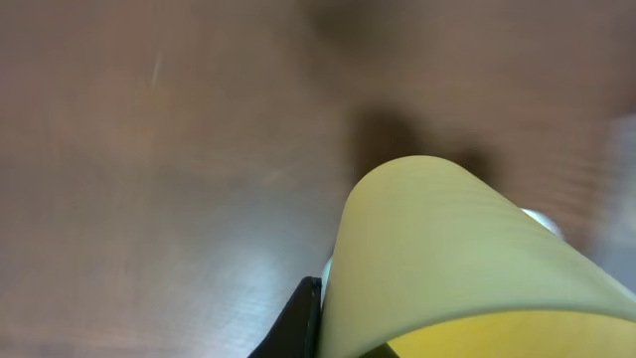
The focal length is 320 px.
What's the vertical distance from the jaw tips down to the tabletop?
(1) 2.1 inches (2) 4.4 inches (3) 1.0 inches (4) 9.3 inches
4

